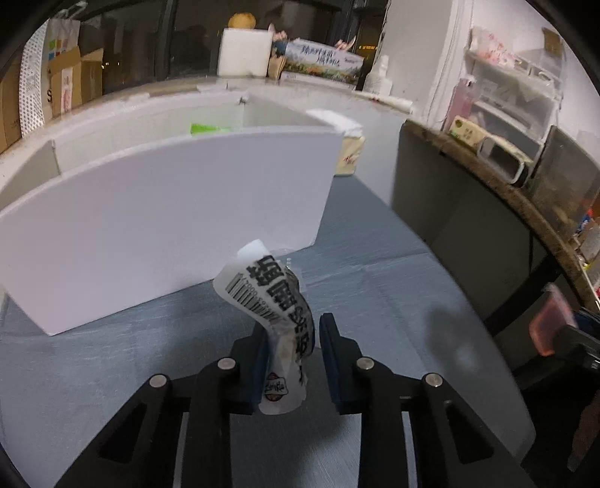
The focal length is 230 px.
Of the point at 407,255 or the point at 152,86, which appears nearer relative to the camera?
the point at 407,255

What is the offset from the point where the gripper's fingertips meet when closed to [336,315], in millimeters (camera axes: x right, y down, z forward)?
(33, 10, 50)

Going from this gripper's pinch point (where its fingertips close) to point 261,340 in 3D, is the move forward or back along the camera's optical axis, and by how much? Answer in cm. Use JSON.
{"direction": "back", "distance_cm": 3.9}

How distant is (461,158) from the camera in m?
0.384

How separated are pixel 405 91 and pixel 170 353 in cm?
82.1

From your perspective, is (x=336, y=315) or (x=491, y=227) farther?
(x=491, y=227)

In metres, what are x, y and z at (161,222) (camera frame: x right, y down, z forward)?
(-0.079, -0.022, 0.118)

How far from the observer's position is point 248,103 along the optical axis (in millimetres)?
253

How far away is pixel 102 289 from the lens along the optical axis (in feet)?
0.387

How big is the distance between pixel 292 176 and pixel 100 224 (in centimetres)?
12.7

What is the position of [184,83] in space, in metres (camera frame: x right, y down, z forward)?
(-0.260, -0.411, 0.372)

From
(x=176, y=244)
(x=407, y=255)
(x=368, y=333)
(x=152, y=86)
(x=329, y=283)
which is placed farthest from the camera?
(x=152, y=86)

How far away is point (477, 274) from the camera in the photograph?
0.794m

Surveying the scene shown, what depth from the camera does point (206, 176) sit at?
0.116 meters

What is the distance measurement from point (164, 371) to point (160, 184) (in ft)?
0.387

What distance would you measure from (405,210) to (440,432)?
2.904 feet

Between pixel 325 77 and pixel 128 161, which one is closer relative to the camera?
pixel 128 161

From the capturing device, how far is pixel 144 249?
0.402 ft

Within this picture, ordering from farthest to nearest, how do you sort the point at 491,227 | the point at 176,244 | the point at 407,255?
the point at 491,227, the point at 407,255, the point at 176,244

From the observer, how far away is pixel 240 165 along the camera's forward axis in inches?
4.87

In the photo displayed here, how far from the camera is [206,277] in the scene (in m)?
0.175

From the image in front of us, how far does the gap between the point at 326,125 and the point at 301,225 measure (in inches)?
3.42

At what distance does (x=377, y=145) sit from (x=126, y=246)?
0.602m

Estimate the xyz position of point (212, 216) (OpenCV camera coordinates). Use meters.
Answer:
(-0.053, -0.028, 0.138)

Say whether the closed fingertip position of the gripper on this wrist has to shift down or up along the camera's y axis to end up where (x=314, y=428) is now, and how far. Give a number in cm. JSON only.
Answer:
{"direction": "down", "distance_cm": 7.2}

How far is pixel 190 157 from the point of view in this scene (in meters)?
0.102

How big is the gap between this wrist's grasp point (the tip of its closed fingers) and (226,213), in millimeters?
80
